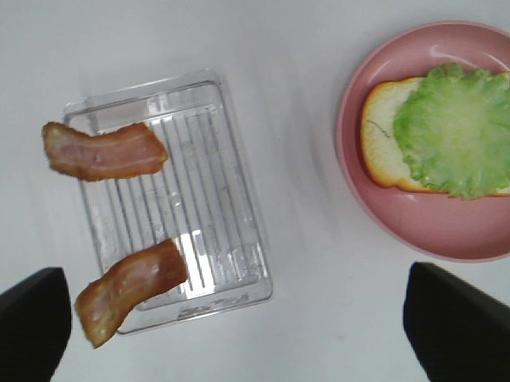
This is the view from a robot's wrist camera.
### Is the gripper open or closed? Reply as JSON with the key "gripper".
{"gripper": "open"}

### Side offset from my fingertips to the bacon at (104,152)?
Left: 11.7 cm

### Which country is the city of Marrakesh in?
Marrakesh is in Morocco.

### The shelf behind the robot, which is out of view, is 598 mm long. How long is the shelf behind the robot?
598 mm

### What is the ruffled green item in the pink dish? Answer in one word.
Lettuce

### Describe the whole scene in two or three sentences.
A clear ridged tray holding two strips of bacon sits on a pale surface. To its right is a round pink dish with a slice of bread topped by a green lettuce leaf. Two dark gripper fingers show at the bottom corners of the photo.

